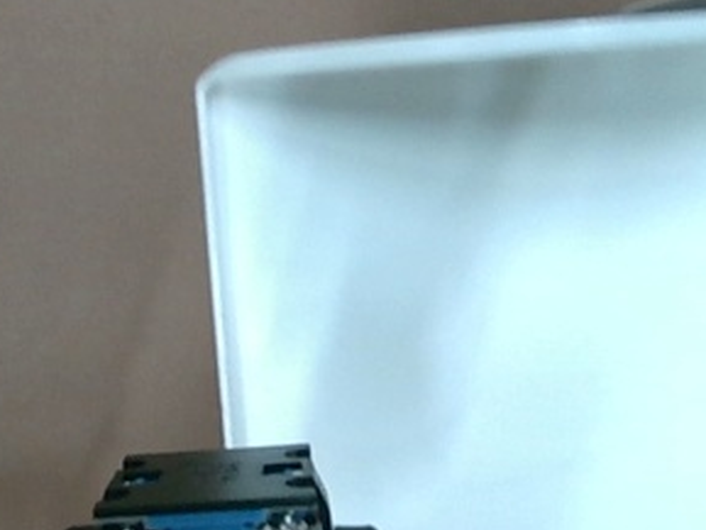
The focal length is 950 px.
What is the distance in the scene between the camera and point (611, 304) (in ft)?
0.815

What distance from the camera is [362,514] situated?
0.256 metres

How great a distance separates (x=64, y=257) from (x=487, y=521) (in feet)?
0.678

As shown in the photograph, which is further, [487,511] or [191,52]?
[191,52]

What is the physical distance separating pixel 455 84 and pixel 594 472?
0.110 m

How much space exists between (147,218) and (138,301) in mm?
35

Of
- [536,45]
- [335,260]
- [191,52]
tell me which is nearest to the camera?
[536,45]

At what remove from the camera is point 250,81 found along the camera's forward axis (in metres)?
0.223

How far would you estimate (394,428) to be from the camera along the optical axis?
25.1cm

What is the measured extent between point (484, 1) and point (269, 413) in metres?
0.207

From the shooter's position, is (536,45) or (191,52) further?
(191,52)

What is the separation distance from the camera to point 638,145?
23.9 centimetres

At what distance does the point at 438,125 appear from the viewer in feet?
0.766

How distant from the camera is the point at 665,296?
24.9 cm

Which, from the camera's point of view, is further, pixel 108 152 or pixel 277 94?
pixel 108 152

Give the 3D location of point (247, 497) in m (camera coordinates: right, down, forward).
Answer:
(-0.016, 0.034, 0.140)

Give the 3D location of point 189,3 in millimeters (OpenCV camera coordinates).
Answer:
(-65, -103, 365)

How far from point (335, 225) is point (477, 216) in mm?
36

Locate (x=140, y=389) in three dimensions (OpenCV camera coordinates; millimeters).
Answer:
(-89, 52, 392)

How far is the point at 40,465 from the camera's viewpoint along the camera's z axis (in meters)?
0.394

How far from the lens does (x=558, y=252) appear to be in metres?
0.244

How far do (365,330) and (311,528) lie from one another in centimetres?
10.8

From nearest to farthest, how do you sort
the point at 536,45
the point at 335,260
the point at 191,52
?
1. the point at 536,45
2. the point at 335,260
3. the point at 191,52
